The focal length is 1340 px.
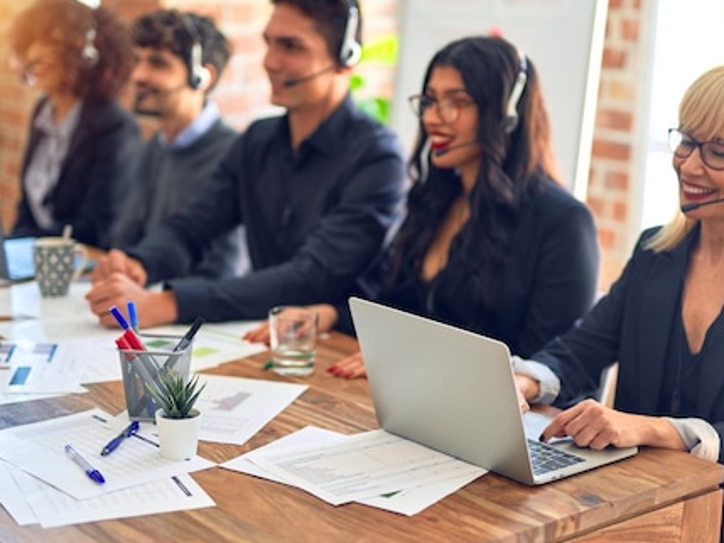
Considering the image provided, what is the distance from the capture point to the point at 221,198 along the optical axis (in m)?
3.23

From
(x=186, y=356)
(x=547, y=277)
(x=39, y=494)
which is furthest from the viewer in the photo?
(x=547, y=277)

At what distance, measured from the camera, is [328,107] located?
10.1ft

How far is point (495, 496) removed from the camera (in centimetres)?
166

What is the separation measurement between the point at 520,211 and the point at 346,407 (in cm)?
70

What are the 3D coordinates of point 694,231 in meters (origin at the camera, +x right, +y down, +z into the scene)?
(0.55, -0.07, 2.21)

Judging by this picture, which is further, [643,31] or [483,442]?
[643,31]

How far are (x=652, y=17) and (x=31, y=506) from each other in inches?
102

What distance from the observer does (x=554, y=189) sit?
2584mm

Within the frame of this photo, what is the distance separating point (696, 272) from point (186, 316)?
0.97m

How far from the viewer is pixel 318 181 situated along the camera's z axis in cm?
306

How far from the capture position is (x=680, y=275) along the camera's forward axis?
7.17 feet

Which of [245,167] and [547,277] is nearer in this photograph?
[547,277]

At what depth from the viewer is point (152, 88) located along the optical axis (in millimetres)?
3623

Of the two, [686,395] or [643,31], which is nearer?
[686,395]

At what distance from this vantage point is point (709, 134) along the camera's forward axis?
6.84ft

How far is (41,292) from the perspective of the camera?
9.01ft

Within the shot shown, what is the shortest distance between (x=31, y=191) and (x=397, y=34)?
1.32 metres

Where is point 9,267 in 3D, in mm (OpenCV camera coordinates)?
(-758, -9, 2920)

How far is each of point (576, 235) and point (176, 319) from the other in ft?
2.56

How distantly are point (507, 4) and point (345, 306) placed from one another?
4.73ft

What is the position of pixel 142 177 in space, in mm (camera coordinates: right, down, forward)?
(-609, -260, 3760)

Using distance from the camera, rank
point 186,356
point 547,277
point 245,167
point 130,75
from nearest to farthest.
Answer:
1. point 186,356
2. point 547,277
3. point 245,167
4. point 130,75
